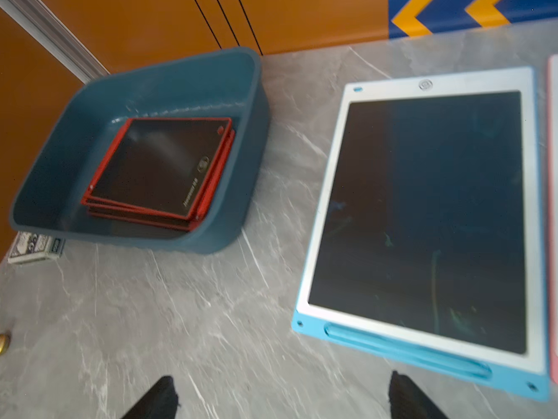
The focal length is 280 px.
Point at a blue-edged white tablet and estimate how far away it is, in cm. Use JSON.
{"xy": [422, 284], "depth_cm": 24.5}
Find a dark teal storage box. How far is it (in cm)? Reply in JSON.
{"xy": [210, 84], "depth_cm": 39.8}
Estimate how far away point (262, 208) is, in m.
0.34
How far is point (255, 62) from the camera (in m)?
0.33
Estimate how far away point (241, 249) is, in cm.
32.4
